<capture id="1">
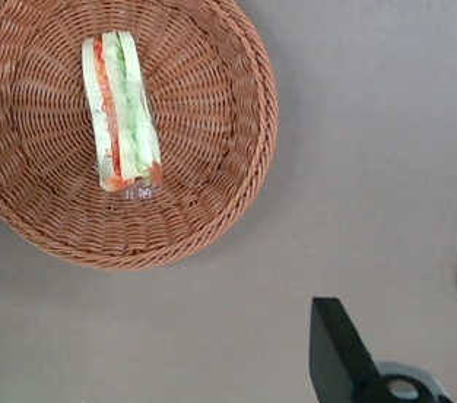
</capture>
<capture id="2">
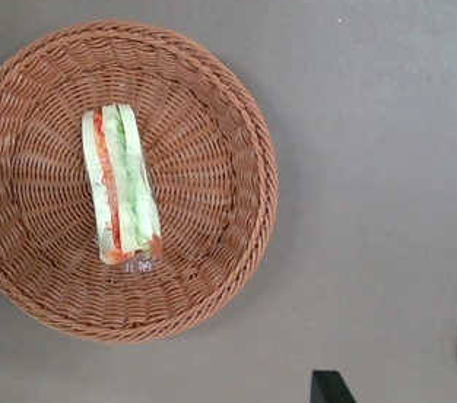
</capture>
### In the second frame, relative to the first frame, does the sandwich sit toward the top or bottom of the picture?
Bottom

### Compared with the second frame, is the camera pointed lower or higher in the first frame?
Lower

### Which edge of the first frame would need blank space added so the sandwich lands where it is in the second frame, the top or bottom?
Top

